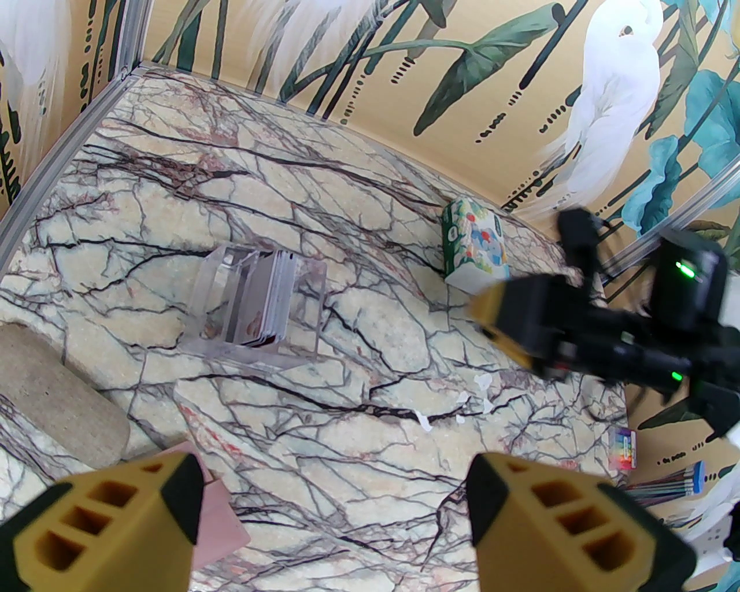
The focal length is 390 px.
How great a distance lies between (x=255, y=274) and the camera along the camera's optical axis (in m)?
0.361

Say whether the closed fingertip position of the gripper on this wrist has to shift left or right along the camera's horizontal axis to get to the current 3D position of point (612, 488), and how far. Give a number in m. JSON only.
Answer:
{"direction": "right", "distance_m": 0.064}

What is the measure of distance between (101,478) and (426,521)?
0.389m

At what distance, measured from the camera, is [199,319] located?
1.179ft

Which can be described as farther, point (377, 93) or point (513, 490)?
point (377, 93)

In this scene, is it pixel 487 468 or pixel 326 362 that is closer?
pixel 487 468

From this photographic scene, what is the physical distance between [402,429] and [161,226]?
1.121ft

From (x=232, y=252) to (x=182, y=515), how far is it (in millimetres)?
353

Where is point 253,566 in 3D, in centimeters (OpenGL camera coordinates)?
(-7.3, -25.1, -26.6)

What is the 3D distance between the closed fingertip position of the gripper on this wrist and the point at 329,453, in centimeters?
28.6

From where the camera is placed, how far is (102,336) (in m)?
0.306

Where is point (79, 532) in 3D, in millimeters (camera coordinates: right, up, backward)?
(-49, -47, -48)

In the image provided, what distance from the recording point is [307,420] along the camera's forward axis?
360 millimetres

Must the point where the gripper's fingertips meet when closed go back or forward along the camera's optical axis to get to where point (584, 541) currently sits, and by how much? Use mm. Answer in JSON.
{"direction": "back", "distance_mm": 48}

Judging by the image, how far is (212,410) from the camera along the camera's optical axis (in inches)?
12.78

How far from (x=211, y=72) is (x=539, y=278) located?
22.90 inches

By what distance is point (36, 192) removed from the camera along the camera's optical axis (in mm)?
337

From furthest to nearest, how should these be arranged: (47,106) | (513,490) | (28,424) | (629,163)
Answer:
(629,163) → (47,106) → (28,424) → (513,490)

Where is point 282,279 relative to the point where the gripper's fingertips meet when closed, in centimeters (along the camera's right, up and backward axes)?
(-4.1, 5.1, -25.0)

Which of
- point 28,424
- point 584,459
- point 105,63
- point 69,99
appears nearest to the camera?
point 28,424

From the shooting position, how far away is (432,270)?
534 mm

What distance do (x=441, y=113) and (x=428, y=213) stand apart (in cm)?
17.9

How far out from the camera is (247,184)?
0.461 metres

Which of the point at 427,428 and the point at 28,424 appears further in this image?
the point at 427,428

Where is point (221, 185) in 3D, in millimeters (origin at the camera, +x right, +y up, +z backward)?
(-138, 120, -442)

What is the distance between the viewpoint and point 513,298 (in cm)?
26.6

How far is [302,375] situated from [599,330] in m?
0.278
